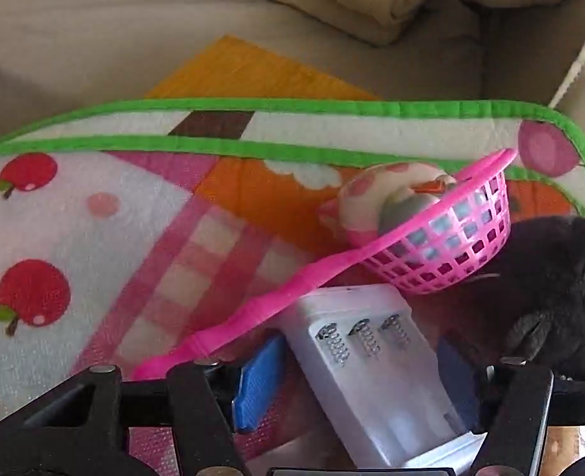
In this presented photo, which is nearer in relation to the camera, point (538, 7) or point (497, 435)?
point (497, 435)

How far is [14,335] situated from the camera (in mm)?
146

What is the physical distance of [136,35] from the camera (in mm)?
402

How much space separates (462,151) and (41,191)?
8.96 inches

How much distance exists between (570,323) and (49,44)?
47.1 centimetres

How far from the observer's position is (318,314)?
0.511ft

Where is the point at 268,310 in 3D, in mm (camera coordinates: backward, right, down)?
(-157, -8, 24)

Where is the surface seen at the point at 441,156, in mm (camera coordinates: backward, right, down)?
(-261, 85, -47)

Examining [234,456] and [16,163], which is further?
[16,163]

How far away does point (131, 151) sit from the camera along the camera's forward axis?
0.701 ft

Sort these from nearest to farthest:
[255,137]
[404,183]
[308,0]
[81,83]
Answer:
[404,183] → [255,137] → [81,83] → [308,0]

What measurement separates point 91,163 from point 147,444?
0.128 m

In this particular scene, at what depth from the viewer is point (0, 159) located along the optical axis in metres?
0.199

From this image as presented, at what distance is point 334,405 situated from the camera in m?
0.142

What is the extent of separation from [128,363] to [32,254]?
0.196 ft

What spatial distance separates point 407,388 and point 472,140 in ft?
0.590

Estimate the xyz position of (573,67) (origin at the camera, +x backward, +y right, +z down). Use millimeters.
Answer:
(-239, 168, -105)

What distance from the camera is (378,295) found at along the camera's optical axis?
171 millimetres

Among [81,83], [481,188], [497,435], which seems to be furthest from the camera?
[81,83]

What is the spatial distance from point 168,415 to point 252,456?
0.065 metres

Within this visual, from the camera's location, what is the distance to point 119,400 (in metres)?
0.084

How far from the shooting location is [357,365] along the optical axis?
150 mm

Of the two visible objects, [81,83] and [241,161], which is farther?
[81,83]
